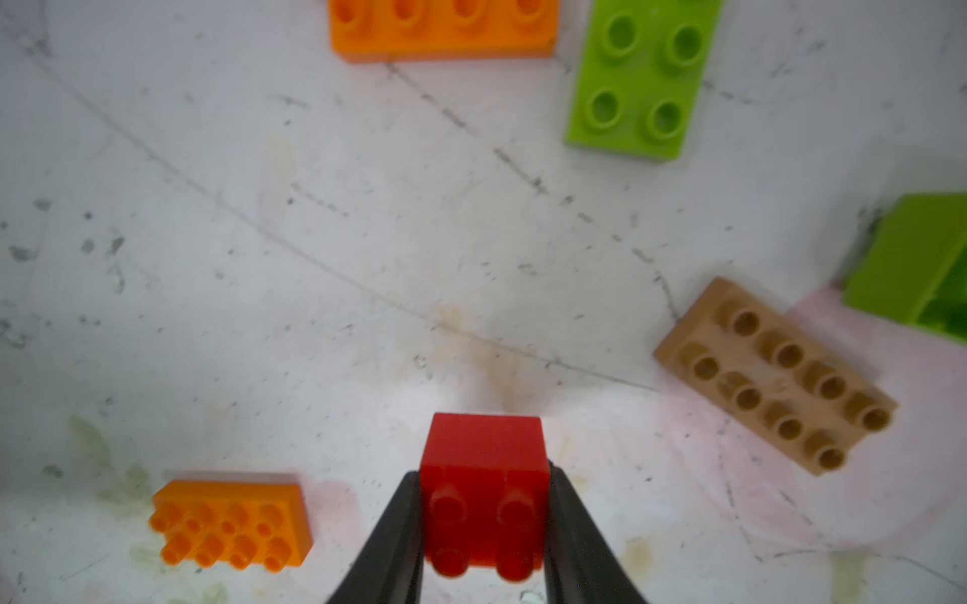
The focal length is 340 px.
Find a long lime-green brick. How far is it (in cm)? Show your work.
Pixel: (643, 78)
Opposite edges: (581, 59), (701, 83)
Apparent size = √((701 − 581)² + (83 − 59)²) = 122 px
Actual size ≈ 3.2 cm
Depth = focal length × actual size ÷ apparent size = 340 × 3.2 ÷ 122 = 8.9 cm
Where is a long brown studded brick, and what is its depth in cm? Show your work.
Pixel: (775, 374)
Opposite edges: (685, 314), (859, 440)
Apparent size = √((859 − 685)² + (440 − 314)²) = 215 px
Actual size ≈ 6.6 cm
Depth = focal length × actual size ÷ apparent size = 340 × 6.6 ÷ 215 = 10.4 cm
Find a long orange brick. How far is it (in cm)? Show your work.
Pixel: (442, 29)
Opposite edges: (329, 31), (557, 31)
Apparent size = 557 − 329 = 228 px
Actual size ≈ 6.3 cm
Depth = focal length × actual size ÷ apparent size = 340 × 6.3 ÷ 228 = 9.4 cm
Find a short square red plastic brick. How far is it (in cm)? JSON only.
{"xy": [484, 450], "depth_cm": 8.7}
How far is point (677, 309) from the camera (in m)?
0.113
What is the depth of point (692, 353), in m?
0.105
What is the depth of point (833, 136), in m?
0.096
